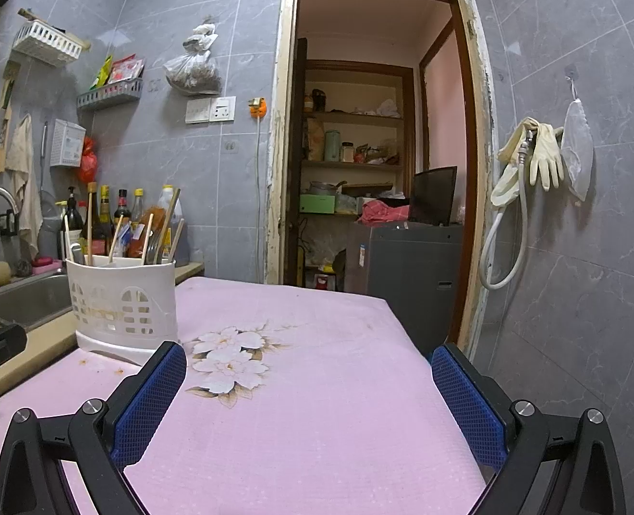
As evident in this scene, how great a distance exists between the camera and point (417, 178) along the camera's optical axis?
1667 millimetres

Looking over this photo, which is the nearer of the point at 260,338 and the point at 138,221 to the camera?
the point at 260,338

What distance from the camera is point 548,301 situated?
66.3 cm

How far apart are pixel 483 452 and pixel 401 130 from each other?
2285 millimetres

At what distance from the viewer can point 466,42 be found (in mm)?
818

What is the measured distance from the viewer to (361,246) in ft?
4.51

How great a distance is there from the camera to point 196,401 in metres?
0.26

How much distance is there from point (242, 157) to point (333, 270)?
1274 millimetres

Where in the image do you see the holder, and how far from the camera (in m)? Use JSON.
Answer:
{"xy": [124, 303], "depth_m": 0.295}

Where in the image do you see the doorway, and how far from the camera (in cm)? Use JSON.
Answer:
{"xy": [376, 130], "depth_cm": 211.2}

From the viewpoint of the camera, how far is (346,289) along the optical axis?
1681 millimetres

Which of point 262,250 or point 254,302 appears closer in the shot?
point 254,302

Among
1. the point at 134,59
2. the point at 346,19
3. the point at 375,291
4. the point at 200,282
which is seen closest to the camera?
the point at 200,282

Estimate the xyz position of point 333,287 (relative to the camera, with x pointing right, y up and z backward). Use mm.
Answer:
(110, -195, -1953)

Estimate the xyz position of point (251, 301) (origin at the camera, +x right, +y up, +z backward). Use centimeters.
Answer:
(-12.8, -8.7, -56.5)

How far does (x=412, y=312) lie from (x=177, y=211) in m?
1.07

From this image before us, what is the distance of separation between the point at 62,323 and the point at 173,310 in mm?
261

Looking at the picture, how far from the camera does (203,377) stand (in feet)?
0.98

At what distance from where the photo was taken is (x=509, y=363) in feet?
2.68
